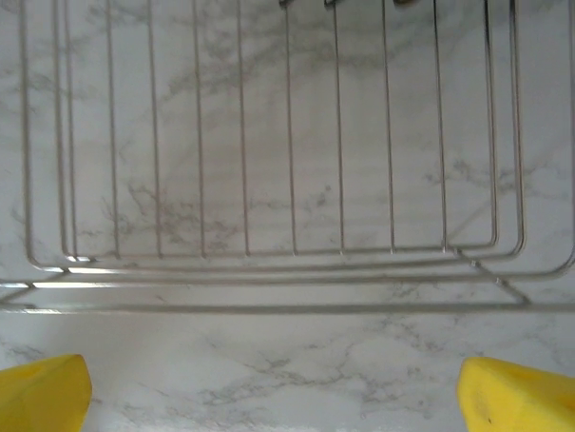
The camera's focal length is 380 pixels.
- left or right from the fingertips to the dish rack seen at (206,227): Left
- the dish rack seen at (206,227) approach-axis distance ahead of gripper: 17.6 centimeters
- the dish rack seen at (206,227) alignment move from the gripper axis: Left 4.9 centimeters; down 3.9 centimeters
